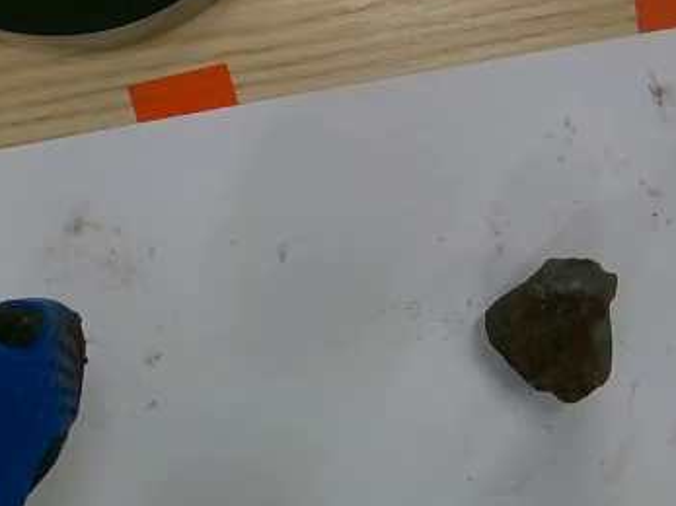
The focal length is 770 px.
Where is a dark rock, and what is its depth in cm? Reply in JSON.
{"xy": [554, 325], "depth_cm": 14.3}
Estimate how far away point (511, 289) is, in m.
0.159
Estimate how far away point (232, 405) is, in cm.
15.9
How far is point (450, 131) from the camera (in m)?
0.155
